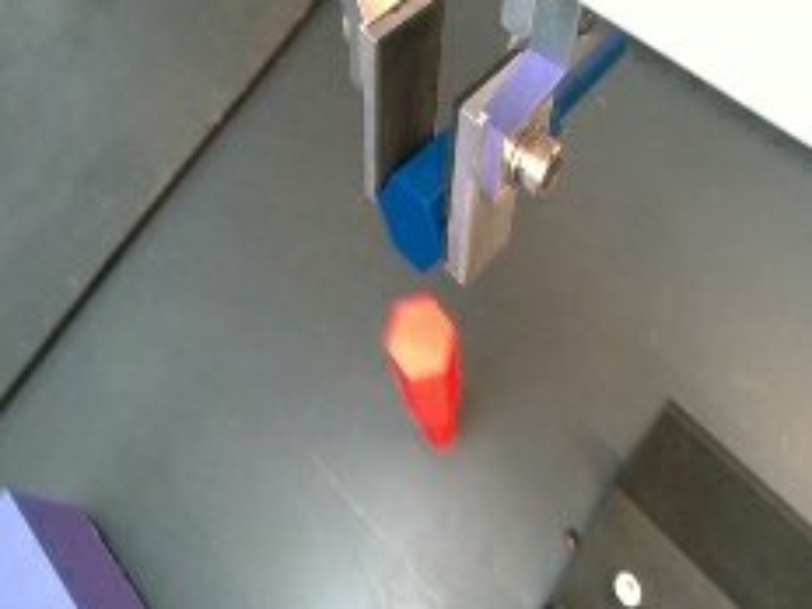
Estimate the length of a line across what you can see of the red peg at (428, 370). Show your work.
Actual size ≈ 2.0 cm
Edge pixels: (395, 373), (455, 369)
Apparent size = √((455 - 395)² + (373 - 369)²) = 60 px
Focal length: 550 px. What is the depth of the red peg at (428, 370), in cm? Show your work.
Distance = focal length · actual size / apparent size = 550 · 2.0 / 60 = 18.3 cm
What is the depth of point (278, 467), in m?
0.28
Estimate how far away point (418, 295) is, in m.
0.29
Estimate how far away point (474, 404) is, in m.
0.28
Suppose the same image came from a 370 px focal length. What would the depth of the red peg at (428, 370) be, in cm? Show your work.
Distance = focal length · actual size / apparent size = 370 · 2.0 / 60 = 12.3 cm
